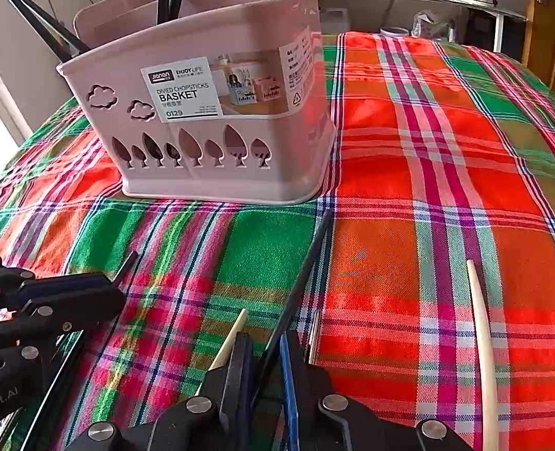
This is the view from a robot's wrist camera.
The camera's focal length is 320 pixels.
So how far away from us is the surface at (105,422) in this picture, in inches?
2.4in.
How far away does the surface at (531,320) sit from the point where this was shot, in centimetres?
10.5cm.
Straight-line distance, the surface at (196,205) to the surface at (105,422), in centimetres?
14.4cm.
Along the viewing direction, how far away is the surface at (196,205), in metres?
0.191m.
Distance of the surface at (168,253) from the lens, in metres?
0.166m.
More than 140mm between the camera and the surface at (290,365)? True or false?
False.
